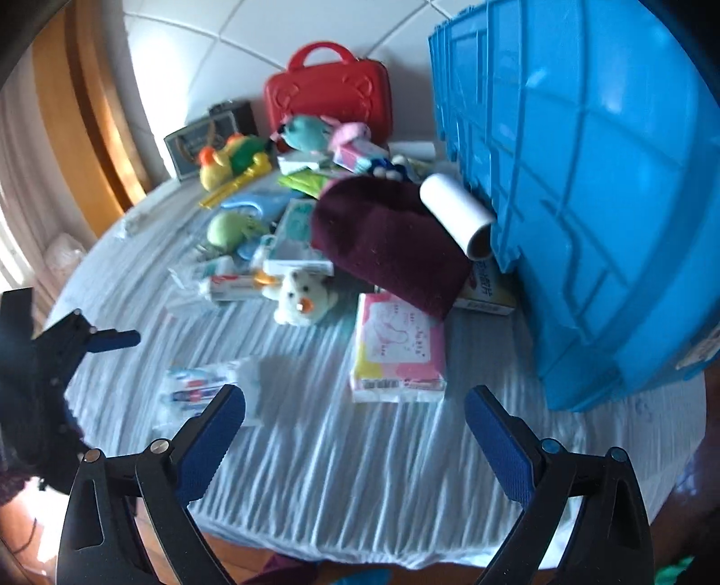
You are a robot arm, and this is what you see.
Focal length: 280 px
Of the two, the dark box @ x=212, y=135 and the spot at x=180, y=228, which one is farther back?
The dark box @ x=212, y=135.

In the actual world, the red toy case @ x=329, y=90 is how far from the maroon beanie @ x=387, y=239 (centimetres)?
48.3cm.

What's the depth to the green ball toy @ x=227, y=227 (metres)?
0.354m.

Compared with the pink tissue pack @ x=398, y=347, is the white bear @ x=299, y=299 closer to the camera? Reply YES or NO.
NO.

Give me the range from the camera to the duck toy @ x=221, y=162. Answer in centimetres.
53.2cm.

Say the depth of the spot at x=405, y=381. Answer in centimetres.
18.8cm.

